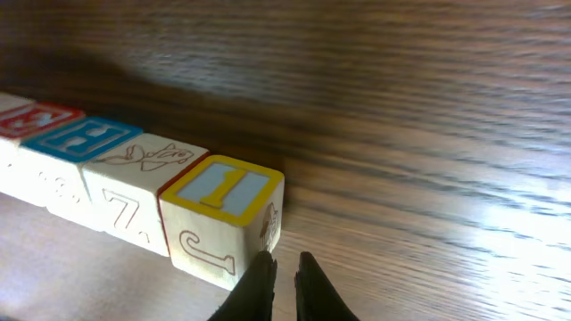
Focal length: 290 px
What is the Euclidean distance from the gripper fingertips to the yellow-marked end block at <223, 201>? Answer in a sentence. The yellow-marked end block at <223, 201> is 2.9 centimetres away.
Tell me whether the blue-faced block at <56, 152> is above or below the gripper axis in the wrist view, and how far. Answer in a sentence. Jog 3.1 centimetres up.
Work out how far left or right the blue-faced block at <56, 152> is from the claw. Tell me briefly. Just about 8.0 centimetres to the left.
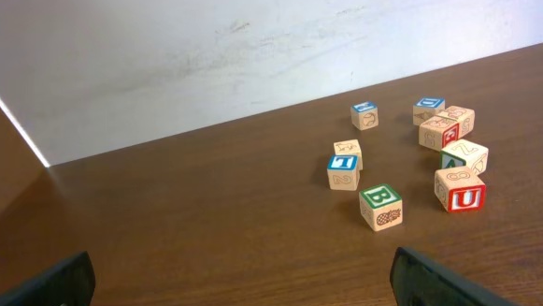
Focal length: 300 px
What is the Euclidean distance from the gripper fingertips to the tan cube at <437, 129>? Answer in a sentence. The tan cube at <437, 129> is 36.1 centimetres away.
